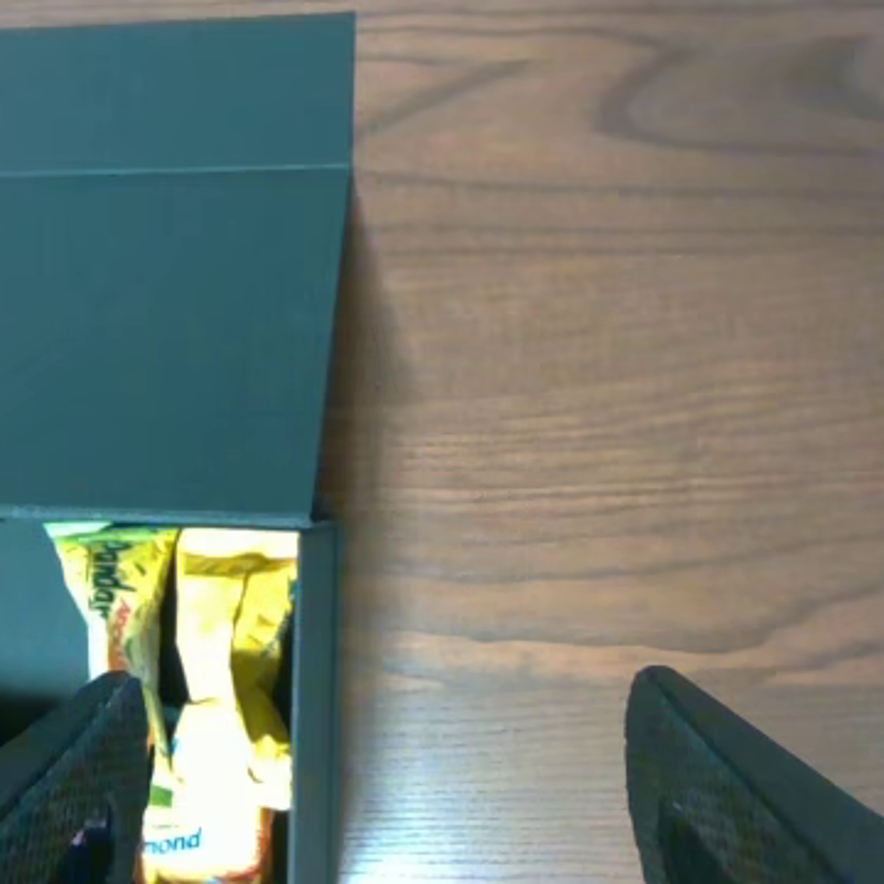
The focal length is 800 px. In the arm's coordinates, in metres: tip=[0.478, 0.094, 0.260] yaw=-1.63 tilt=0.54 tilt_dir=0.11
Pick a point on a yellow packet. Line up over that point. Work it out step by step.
Yellow packet: pixel (114, 556)
Going straight down, the gripper lands at: (436, 577)
Gap right in the picture ≈ -0.138 m
Gap up in the picture ≈ 0.009 m
Picture right, in the arm's axes = (cos(yaw), sin(yaw)) = (cos(-1.63), sin(-1.63)) = (-0.059, -0.998)
Picture up, in the arm's axes = (-sin(yaw), cos(yaw)) = (0.998, -0.059)
Move = gap right · picture right + gap up · picture up = -0.138 · (-0.059, -0.998) + 0.009 · (0.998, -0.059) = (0.017, 0.137) m
Goal = tip + move = (0.478, 0.094) + (0.017, 0.137) = (0.495, 0.231) m
Length of the move = √(0.017² + 0.137²) = 0.138 m
Already lined up (within 0.02 m)? 0.138 ≥ 0.02, so no
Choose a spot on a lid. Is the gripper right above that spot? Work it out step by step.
Lid: pixel (92, 384)
Going straight down, the gripper lands at: (436, 577)
Gap right in the picture ≈ -0.137 m
Gap up in the picture ≈ 0.079 m
Picture right, in the arm's axes = (cos(yaw), sin(yaw)) = (cos(-1.63), sin(-1.63)) = (-0.059, -0.998)
Picture up, in the arm's axes = (-sin(yaw), cos(yaw)) = (0.998, -0.059)
Move = gap right · picture right + gap up · picture up = -0.137 · (-0.059, -0.998) + 0.079 · (0.998, -0.059) = (0.087, 0.132) m
Goal = tip + move = (0.478, 0.094) + (0.087, 0.132) = (0.565, 0.226) m
Length of the move = √(0.087² + 0.132²) = 0.158 m
Lined up (within 0.02 m)? 0.158 ≥ 0.02, so no
